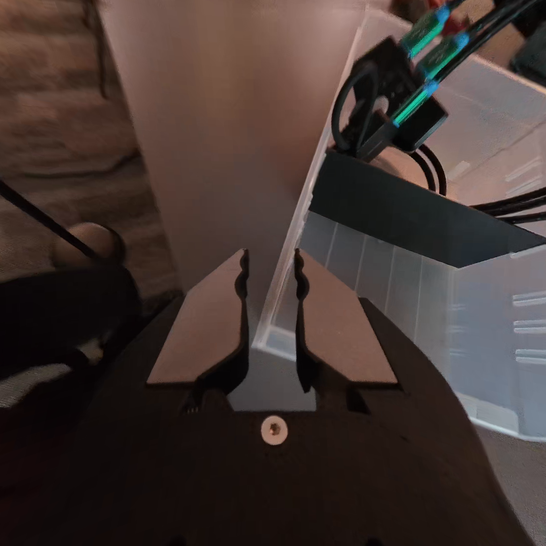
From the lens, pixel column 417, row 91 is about 15 centimeters away.
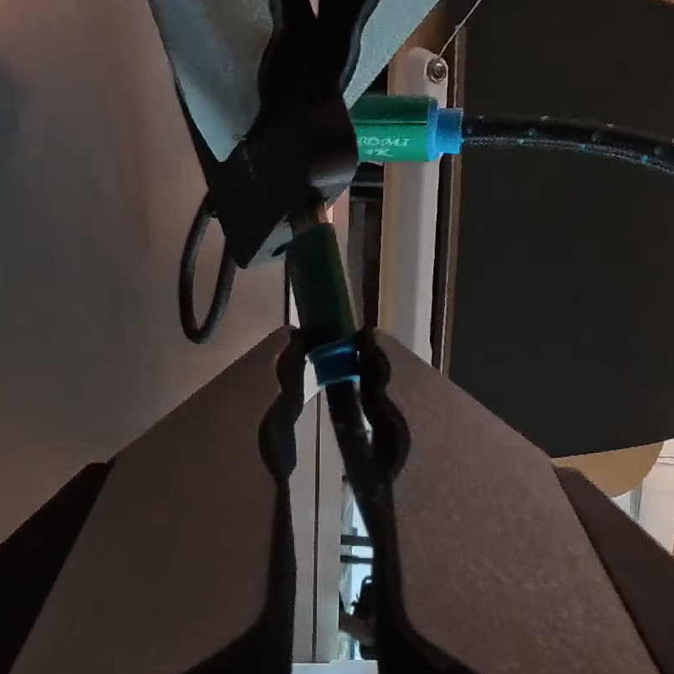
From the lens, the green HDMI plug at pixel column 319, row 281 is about 14 centimeters away.
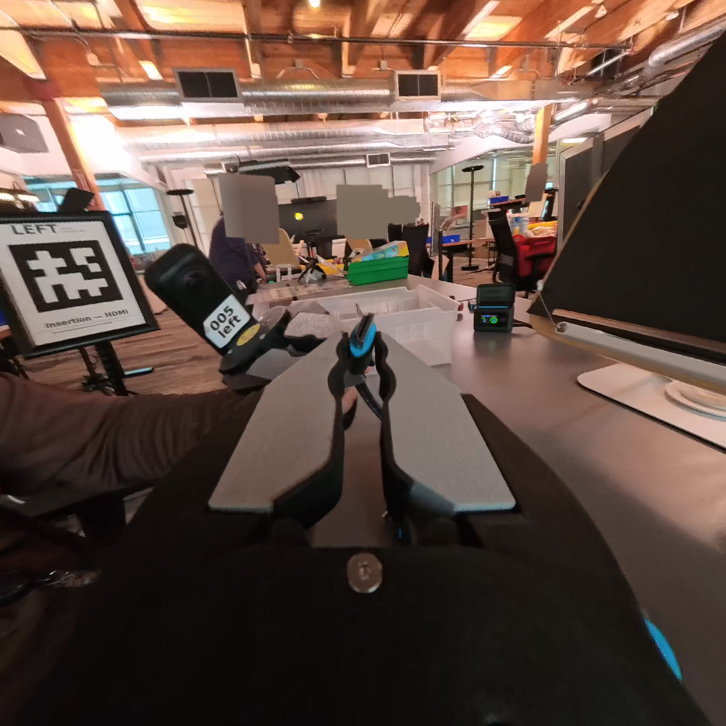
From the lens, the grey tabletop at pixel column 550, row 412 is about 36 centimeters away.
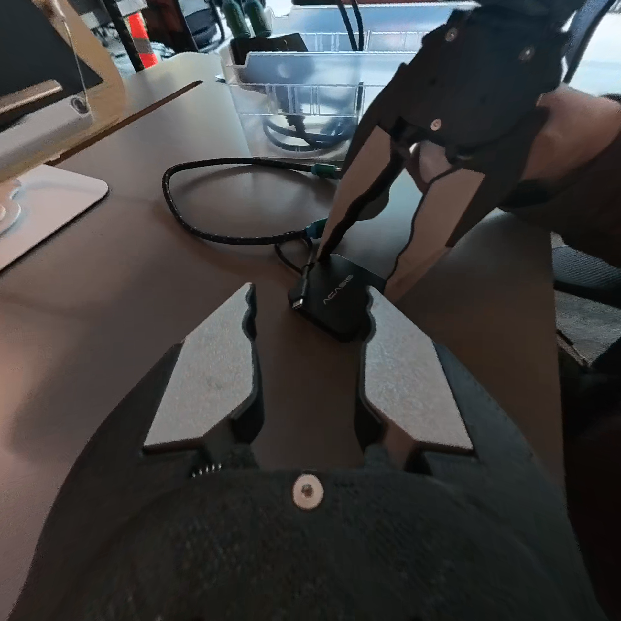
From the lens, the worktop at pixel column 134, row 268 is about 24 centimeters away.
